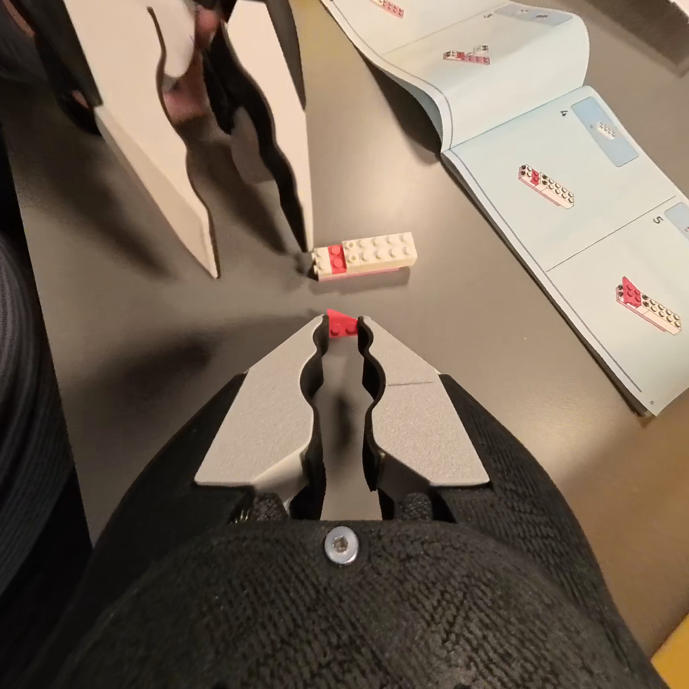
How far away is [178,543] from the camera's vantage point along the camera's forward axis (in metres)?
0.054

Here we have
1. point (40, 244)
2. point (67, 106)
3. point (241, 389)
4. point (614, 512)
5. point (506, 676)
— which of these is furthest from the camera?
point (40, 244)

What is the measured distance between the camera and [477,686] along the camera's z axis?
0.037 m

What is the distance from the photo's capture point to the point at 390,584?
1.79 inches

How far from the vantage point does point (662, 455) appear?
153 millimetres

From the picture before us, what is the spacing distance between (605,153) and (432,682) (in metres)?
0.288

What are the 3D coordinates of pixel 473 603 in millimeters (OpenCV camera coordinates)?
(19, 39, 43)

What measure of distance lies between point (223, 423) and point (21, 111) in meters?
0.271

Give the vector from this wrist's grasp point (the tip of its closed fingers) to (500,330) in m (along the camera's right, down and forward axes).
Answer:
(0.090, 0.005, 0.013)

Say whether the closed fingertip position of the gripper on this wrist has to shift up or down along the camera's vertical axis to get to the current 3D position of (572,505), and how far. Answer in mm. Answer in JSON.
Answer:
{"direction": "down", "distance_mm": 95}

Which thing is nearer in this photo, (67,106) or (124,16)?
(124,16)

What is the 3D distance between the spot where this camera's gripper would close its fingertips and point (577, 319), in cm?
13.6

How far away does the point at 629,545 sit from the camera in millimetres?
143

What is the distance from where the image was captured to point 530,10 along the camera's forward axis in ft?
0.683

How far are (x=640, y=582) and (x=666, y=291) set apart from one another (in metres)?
0.160

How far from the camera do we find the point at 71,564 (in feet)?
0.630

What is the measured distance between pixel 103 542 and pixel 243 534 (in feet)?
0.089

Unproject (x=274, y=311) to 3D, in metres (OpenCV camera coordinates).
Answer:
(-0.040, -0.019, 0.164)

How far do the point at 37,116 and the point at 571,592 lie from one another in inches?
13.12

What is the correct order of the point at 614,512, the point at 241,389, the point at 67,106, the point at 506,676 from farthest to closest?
the point at 614,512, the point at 67,106, the point at 241,389, the point at 506,676

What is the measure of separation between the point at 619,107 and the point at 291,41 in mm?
237

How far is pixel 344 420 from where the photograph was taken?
0.152 metres

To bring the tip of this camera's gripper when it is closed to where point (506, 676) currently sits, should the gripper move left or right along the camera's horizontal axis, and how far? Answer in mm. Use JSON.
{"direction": "right", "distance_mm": 21}

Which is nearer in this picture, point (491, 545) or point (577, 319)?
point (491, 545)

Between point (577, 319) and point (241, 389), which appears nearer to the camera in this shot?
point (241, 389)

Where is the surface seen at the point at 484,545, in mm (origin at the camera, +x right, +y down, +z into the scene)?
(24, 35, 50)

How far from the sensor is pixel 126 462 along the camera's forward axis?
0.143 metres
